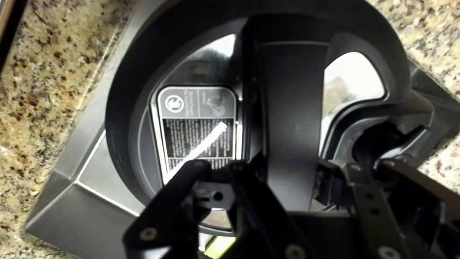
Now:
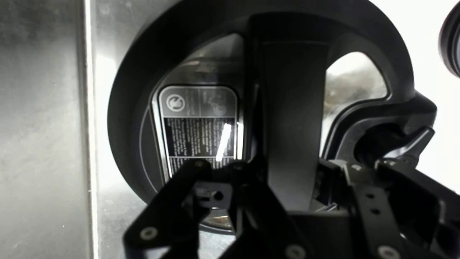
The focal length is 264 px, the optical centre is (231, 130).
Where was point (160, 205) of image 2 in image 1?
on the gripper
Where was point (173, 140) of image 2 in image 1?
moved
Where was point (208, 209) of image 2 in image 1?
on the gripper
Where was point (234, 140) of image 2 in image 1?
moved
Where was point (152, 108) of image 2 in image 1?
moved
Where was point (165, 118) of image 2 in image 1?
moved
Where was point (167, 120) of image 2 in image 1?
moved
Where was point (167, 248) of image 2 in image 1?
on the gripper
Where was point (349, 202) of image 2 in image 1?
on the gripper
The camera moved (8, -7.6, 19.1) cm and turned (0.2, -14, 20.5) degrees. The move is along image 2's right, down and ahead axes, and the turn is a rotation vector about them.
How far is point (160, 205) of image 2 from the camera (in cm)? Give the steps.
Match in image 1: it moves with the camera, so can't triangulate
Depth ~ 9.6 cm
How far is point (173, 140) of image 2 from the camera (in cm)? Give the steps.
Match in image 1: it moved, so can't triangulate
Depth ~ 16.5 cm
